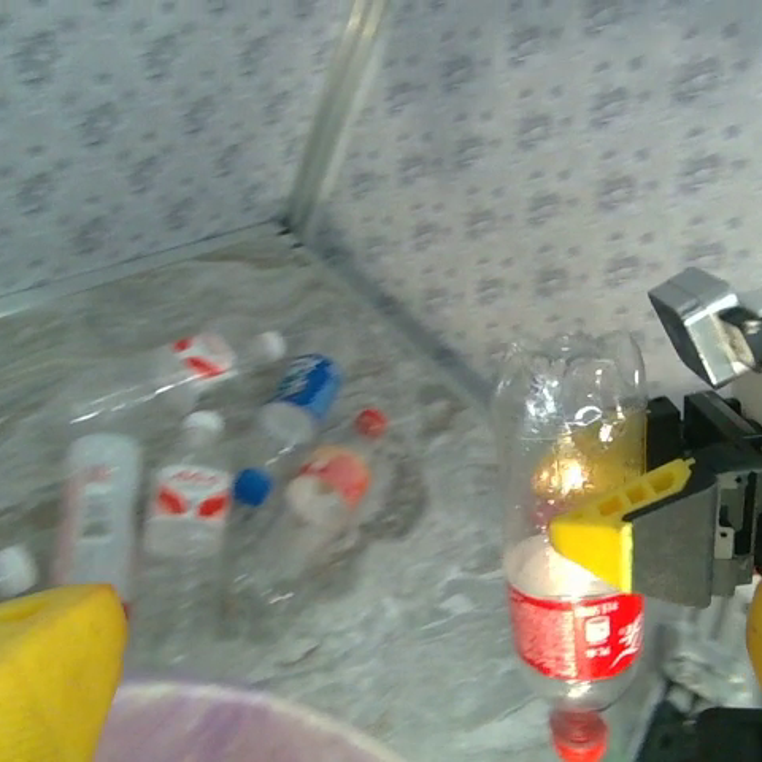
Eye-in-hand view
1. From the camera's angle, does the red cap seen at (580, 731) head right if it's pushed away from the white cap seen at (11, 572)?
yes
2. A sideways reach starts at the white cap seen at (11, 572) and ends at the red cap seen at (580, 731). Which image direction is that, right or left?
right
3. If this photo were turned upside down, which would then appear lower in it: the red cap seen at (580, 731) or the white cap seen at (11, 572)?
the white cap
